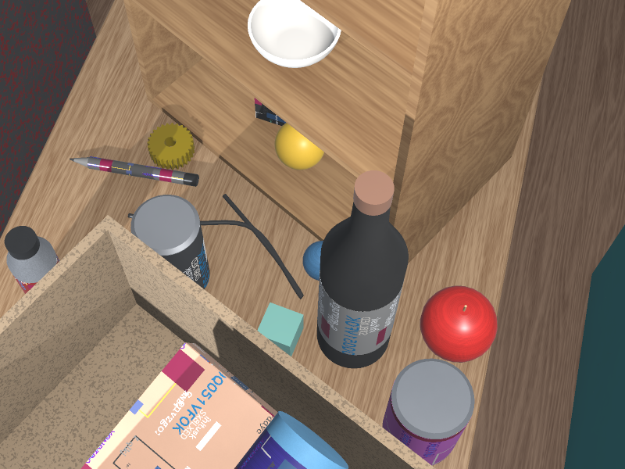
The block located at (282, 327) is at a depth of 93.0cm.
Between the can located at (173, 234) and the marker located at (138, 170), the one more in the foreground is the can.
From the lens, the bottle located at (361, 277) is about 77.2cm away.
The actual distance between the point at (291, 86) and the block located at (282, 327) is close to 23.8cm.
